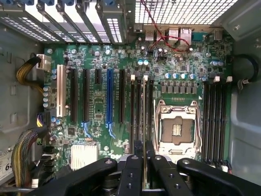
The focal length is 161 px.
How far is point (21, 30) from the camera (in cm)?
21.7
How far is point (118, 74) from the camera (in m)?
0.275
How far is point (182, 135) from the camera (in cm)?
27.5
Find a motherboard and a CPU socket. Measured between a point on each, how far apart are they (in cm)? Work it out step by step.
Motherboard: at (98, 110), depth ≈ 27.8 cm
CPU socket: at (178, 128), depth ≈ 27.5 cm
Offset in the image plane ≈ 14.0 cm
Depth offset = 27.8 - 27.5 = 0.3 cm
Total distance = sqrt(offset in the image plane^2 + depth offset^2) = sqrt(14.0^2 + 0.3^2) = 14.0 cm
